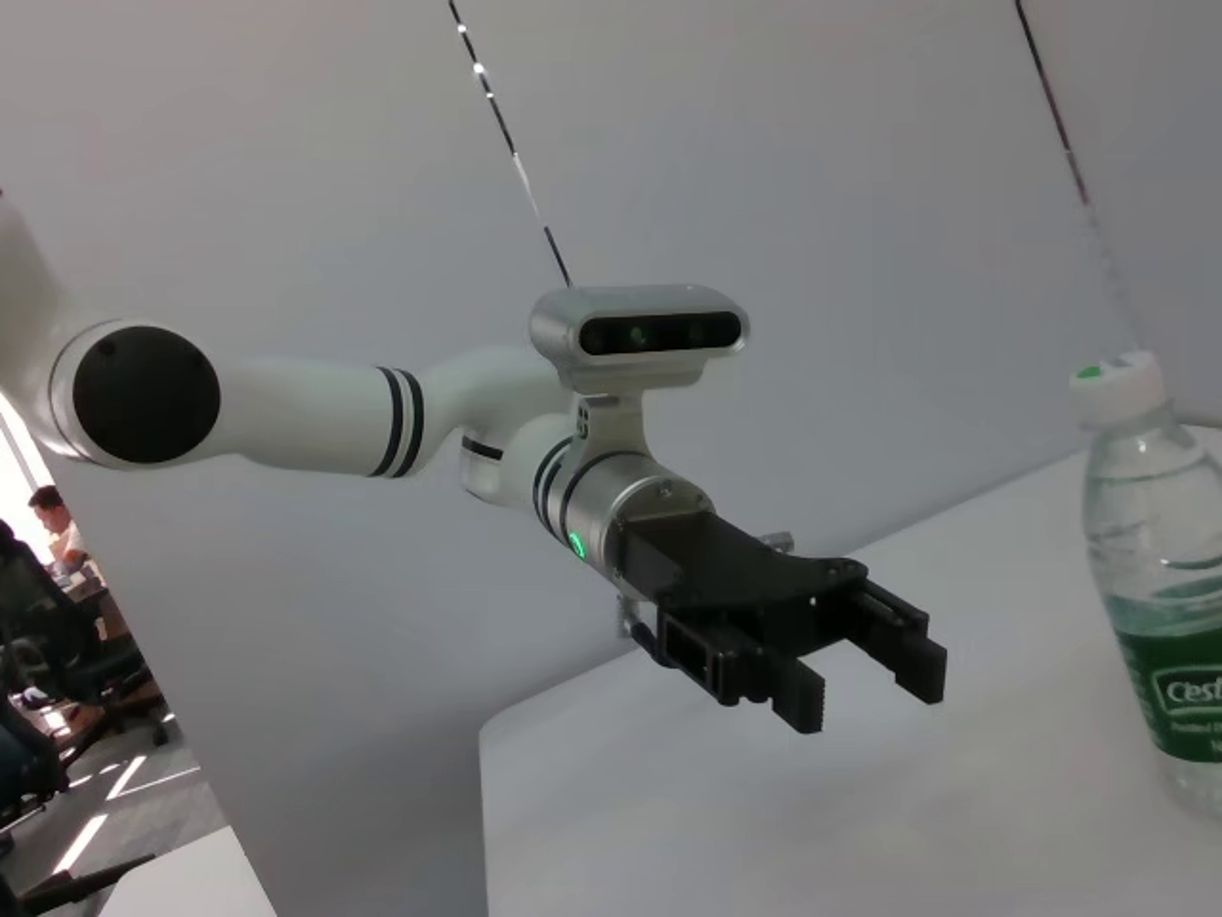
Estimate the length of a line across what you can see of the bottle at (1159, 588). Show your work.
Physical span ≈ 17.8 cm
Edge pixels: (1139, 351), (1177, 789)
Apparent span = √((1177 - 1139)² + (789 - 351)²) = 440 px
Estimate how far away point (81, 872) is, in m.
3.058
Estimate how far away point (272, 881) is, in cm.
93.5
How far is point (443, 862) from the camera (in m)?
0.947
